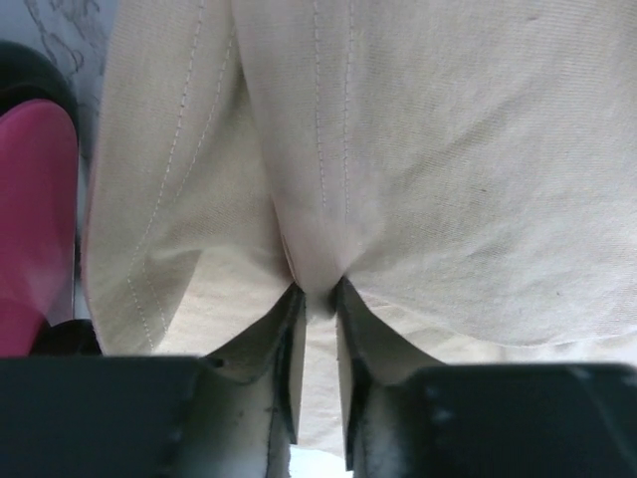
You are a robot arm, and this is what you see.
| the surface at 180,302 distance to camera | 15 centimetres |
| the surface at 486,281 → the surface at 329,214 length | 6 centimetres |
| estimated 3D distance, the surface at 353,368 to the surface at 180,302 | 10 centimetres |
